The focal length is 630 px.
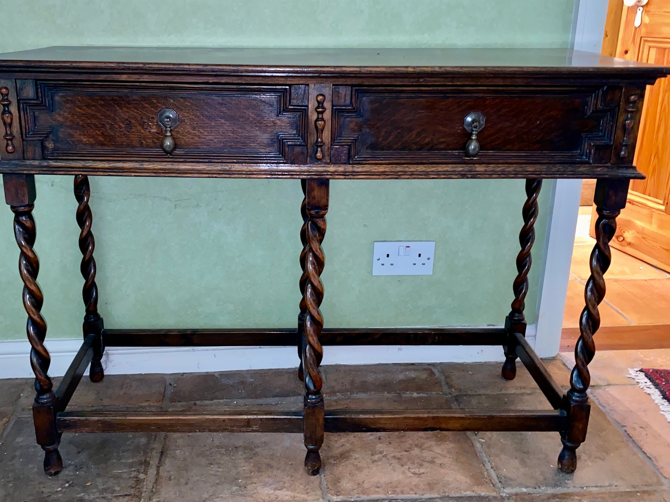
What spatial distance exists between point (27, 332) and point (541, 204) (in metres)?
1.39

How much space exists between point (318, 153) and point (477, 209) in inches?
30.2

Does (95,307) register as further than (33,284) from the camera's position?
Yes

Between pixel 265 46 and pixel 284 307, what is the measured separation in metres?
0.74

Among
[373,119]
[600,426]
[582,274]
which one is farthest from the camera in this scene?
[582,274]

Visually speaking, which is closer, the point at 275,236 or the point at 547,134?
the point at 547,134

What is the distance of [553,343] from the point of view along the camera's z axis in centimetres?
200

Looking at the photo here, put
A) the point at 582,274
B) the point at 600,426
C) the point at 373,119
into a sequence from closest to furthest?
the point at 373,119
the point at 600,426
the point at 582,274

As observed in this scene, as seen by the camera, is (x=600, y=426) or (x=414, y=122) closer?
(x=414, y=122)

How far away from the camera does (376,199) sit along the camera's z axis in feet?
5.90

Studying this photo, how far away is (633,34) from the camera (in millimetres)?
2884

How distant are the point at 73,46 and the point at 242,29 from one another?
42 cm

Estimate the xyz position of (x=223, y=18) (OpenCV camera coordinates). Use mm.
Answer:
(-282, -592, 1606)

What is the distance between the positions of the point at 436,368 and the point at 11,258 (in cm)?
127

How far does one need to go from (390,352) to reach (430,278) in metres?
0.26

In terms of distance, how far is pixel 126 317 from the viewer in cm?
184

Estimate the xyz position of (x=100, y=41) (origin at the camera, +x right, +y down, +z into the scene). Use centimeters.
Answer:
(-59, -53, 159)

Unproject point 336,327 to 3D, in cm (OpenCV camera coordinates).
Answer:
(0, 23, 192)

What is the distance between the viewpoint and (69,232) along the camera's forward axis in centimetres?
175

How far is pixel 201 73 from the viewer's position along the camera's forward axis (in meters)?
1.14

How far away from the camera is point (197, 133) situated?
1205mm

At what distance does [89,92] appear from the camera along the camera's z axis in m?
1.17

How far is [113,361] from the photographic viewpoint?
1858mm
